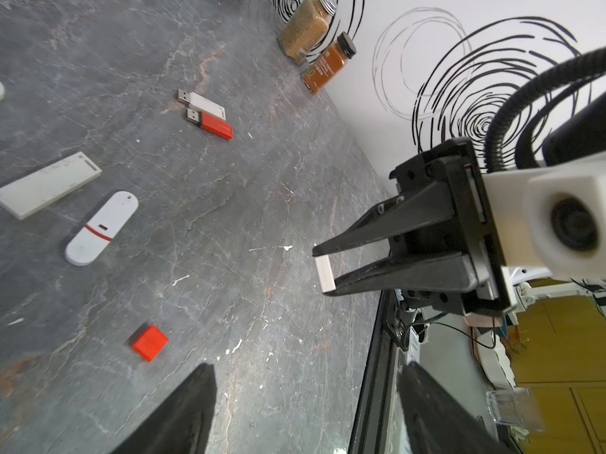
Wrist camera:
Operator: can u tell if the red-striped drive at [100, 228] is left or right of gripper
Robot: Left.
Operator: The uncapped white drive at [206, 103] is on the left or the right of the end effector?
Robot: Left.
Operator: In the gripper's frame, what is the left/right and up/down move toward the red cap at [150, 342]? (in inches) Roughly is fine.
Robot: Left 4 in, down 2 in.
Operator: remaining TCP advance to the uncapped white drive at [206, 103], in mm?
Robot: ~262 mm.
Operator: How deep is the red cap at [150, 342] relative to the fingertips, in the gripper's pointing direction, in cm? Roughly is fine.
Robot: ~6 cm.
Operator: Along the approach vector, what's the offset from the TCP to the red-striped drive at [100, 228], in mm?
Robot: ~97 mm.
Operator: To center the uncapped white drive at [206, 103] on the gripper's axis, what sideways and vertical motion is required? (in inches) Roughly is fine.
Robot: Left 5 in, up 3 in.
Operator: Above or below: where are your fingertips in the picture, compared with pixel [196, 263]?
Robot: Below.
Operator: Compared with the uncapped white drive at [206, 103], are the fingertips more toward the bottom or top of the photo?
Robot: Bottom.
